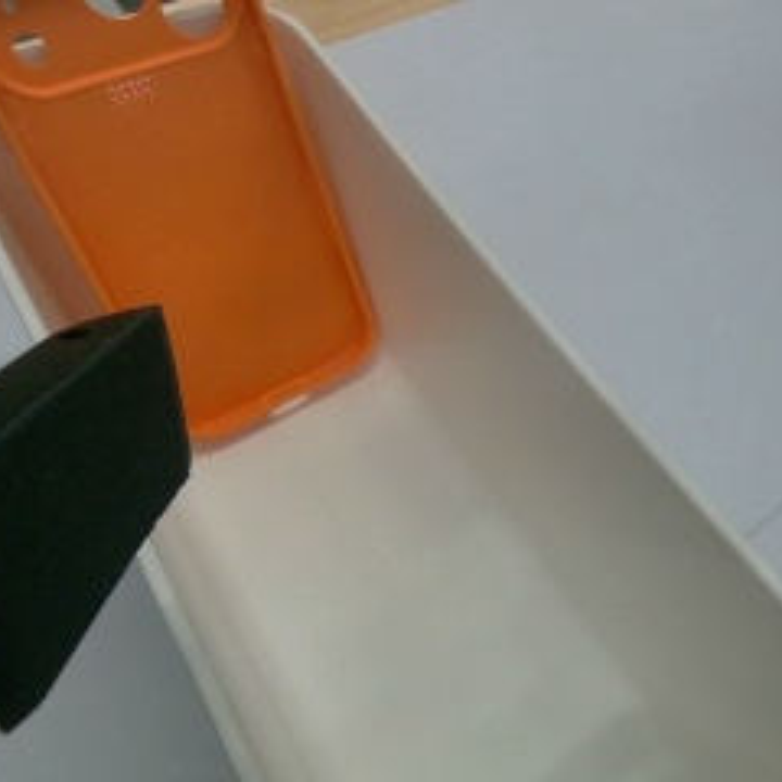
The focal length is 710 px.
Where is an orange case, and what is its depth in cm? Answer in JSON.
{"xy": [144, 118], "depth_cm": 19.3}
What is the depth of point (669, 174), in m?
0.326
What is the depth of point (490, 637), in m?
0.211
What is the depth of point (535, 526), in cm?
21.7
